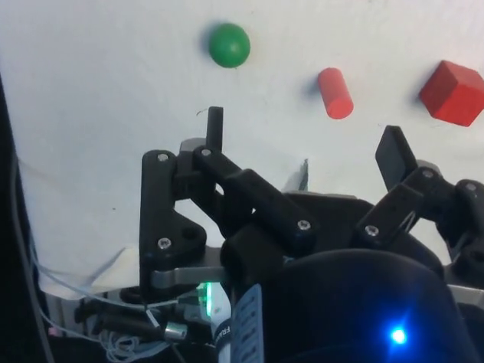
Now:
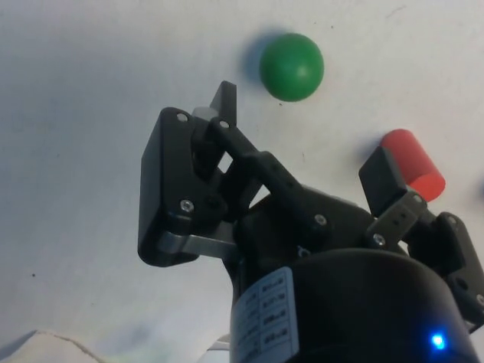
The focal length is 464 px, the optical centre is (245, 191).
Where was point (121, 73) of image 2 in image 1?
[130, 69]
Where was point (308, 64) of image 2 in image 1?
[237, 42]
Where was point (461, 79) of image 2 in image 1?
[360, 23]
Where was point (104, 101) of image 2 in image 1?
[125, 88]
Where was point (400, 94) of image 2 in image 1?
[319, 43]
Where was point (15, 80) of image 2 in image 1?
[71, 86]
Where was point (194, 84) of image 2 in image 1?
[177, 66]
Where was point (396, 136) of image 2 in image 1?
[325, 73]
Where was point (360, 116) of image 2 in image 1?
[296, 64]
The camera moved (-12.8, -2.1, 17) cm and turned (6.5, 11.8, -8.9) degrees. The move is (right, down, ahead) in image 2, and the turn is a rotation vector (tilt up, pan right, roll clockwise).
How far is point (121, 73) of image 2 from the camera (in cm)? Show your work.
Match in image 1: (130, 69)
Lens distortion: small
Corrected for the turn = (130, 69) rotated by (-6.5, -11.8, 8.9) degrees = (44, 93)
Parallax in x = 44 − 121 = -77 px
Pixels from centre = 44 − 245 = -201 px
Depth = (focal length × move right − pixels from centre × move ahead) / parallax = (464 × (-12.8) − (-201) × 17) / (-77) = (-5939.2 − (-3417)) / (-77) = -2522.2 / (-77) = 32.8 cm
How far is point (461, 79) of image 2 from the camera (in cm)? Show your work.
Match in image 1: (360, 23)
Lens distortion: small
Corrected for the turn = (360, 23) rotated by (-6.5, -11.8, 8.9) degrees = (279, 96)
Parallax in x = 279 − 461 = -182 px
Pixels from centre = 279 − 245 = 34 px
Depth = (focal length × move right − pixels from centre × move ahead) / parallax = (464 × (-12.8) − 34 × 17) / (-182) = (-5939.2 − 578) / (-182) = -6517.2 / (-182) = 35.8 cm
